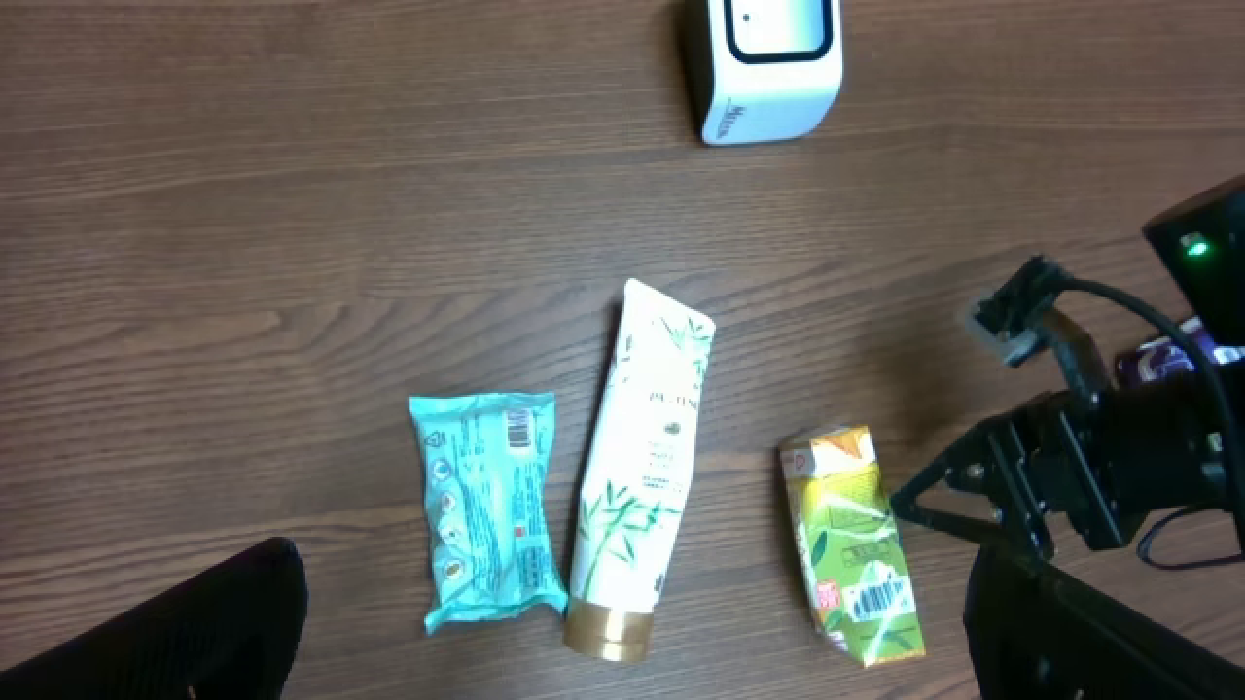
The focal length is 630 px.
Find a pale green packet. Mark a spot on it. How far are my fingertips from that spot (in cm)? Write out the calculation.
Where the fingertips would meet: at (618, 575), depth ≈ 9.5 cm
Pale green packet: at (487, 434), depth ≈ 36.5 cm
Ahead = object depth - fingertip depth = 36.5 - 9.5 = 27.0 cm
Right of the fingertips ≈ -7.9 cm
Down from the fingertips ≈ 1.4 cm
Distance = √(ahead² + right² + down²) = √(27.0² + (-7.9)² + 1.4²) = 28.2 cm
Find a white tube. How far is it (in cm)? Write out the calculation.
Pixel: (637, 477)
Edges: (599, 655), (675, 301)
Apparent span = √((675 - 599)² + (655 - 301)²) = 362 px
Actual span ≈ 20.8 cm
Depth = focal length × actual span / apparent span = 630 × 20.8 / 362 = 36.2 cm
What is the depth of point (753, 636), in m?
0.39
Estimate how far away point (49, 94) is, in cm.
38.2
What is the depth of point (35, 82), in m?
0.38
